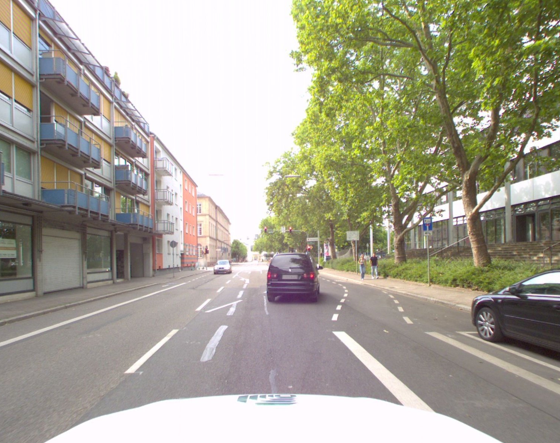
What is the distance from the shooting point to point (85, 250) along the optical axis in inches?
737

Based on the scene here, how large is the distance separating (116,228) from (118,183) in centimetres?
284

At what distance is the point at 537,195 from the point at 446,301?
21.9 meters

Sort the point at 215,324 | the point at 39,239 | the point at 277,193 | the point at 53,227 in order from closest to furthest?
the point at 215,324
the point at 39,239
the point at 53,227
the point at 277,193

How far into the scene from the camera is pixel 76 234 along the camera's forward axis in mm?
18023

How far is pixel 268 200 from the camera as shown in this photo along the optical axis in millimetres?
44652

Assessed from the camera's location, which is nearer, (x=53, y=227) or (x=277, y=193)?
(x=53, y=227)

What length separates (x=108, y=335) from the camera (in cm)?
740

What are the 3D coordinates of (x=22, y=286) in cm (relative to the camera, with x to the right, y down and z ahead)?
(-1023, 254, 1364)

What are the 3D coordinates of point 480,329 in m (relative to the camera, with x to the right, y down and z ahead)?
(3.76, 2.02, 6.89)

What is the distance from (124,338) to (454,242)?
1263 inches

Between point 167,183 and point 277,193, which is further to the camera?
point 277,193

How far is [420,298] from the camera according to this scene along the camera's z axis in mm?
13925

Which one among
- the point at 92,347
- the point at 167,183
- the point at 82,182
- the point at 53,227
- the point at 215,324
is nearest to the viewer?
the point at 92,347

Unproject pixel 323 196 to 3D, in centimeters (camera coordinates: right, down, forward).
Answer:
(474, -266, 4202)

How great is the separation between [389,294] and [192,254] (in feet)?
122

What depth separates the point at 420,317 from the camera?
929 centimetres

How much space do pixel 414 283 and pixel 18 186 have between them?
18.6 meters

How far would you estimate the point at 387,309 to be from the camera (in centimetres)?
1055

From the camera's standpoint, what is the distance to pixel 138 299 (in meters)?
14.6

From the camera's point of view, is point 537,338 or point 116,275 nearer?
point 537,338

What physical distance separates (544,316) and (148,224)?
948 inches

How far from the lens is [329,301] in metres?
12.6
